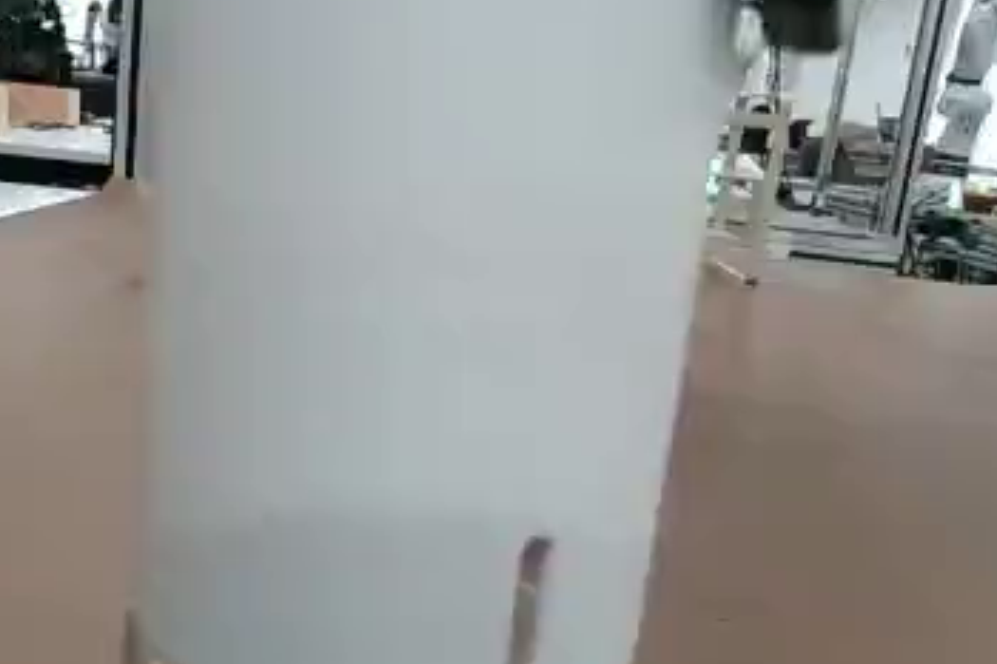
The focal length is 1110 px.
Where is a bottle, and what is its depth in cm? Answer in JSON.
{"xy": [428, 243], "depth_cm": 9.8}
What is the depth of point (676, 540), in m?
0.371
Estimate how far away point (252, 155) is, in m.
0.100
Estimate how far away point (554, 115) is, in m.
0.096
